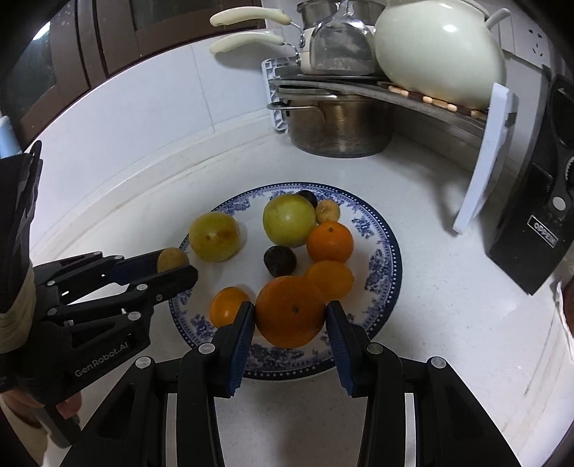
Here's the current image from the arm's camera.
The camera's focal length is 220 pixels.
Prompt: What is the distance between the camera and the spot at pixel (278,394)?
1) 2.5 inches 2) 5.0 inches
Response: 2) 5.0 inches

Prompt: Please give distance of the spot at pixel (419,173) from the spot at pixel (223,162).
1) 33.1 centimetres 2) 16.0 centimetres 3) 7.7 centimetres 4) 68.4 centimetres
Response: 1) 33.1 centimetres

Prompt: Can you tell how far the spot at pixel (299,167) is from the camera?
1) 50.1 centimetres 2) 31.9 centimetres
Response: 2) 31.9 centimetres

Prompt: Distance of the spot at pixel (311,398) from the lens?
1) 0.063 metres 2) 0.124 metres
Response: 2) 0.124 metres

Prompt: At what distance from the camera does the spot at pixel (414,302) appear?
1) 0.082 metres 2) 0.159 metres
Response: 2) 0.159 metres

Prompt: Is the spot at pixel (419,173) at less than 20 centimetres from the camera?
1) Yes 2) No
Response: 2) No

